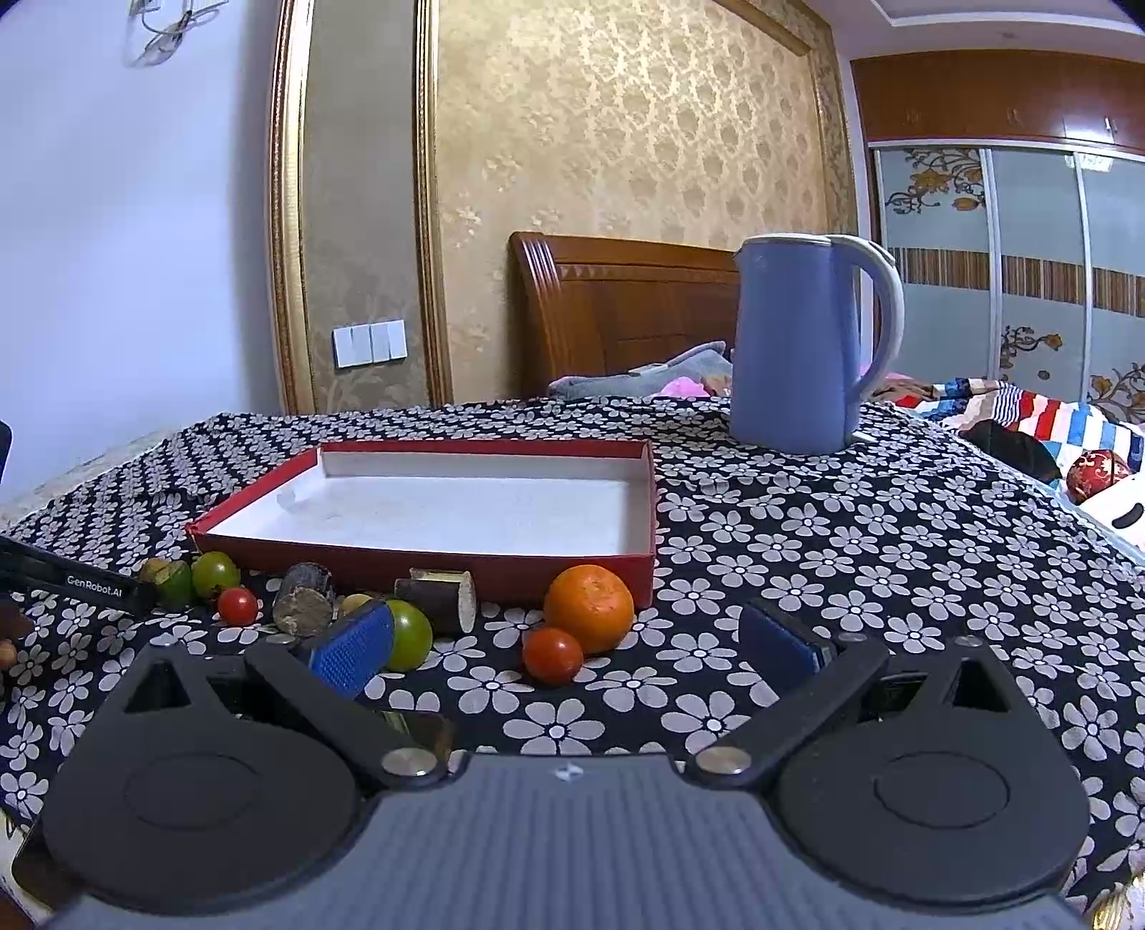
Query: To pan the camera from the green tomato near (411, 627) toward the tall blue jug near (796, 385), which way should it turn, right or left?
1: left 2: right
Result: 2: right
Query: A person faces the camera. To push the green tomato near (411, 627) toward the tall blue jug near (796, 385), which way should they slide it, their right or left?
1: right 2: left
Result: 2: left
